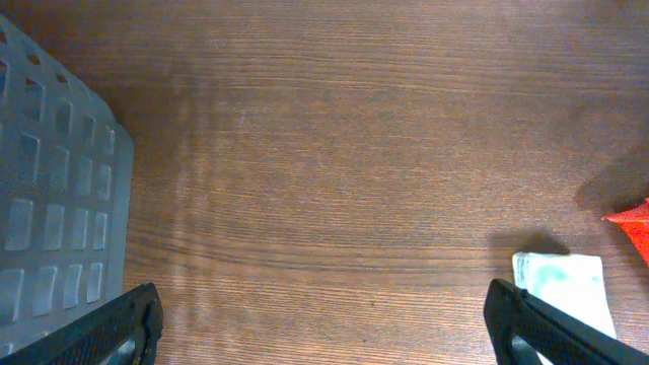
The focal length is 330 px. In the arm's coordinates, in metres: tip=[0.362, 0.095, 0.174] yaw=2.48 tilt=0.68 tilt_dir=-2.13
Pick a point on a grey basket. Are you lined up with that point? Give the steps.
Grey basket: at (66, 146)
Where the gripper would land if lowered straight down: (343, 272)
Offset right in the image ~ -0.181 m
Offset up in the image ~ 0.082 m
Image right, in the arm's axes = (cos(yaw), sin(yaw)) = (cos(2.48), sin(2.48)) = (-0.789, 0.614)
Image up, in the arm's axes = (-sin(yaw), cos(yaw)) = (-0.614, -0.789)
Move = offset right * image right + offset up * image up = -0.181 * (-0.789, 0.614) + 0.082 * (-0.614, -0.789) = (0.092, -0.176) m
New position = tip + move = (0.362, 0.095) + (0.092, -0.176) = (0.454, -0.081) m
Length of the move = sqrt(0.092**2 + (-0.176)**2) = 0.199 m
Lined up (within 0.02 m)? 0.199 >= 0.02, so no
